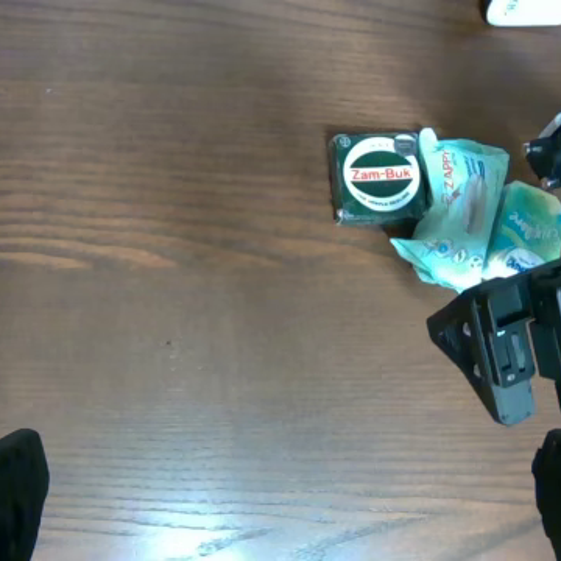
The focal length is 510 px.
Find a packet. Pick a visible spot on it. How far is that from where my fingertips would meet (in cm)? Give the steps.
Where the fingertips would meet: pixel (280, 461), depth ≈ 9.5 cm
Packet: pixel (443, 251), depth ≈ 34.6 cm
Forward = object depth − fingertip depth = 34.6 − 9.5 = 25.1 cm
Right of the fingertips ≈ 10.9 cm
Down from the fingertips ≈ -5.5 cm
Distance = √(forward² + right² + down²) = √(25.1² + 10.9² + (-5.5)²) = 27.9 cm
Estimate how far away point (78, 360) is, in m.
0.346
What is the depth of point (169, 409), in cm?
34.7
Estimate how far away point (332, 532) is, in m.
0.345
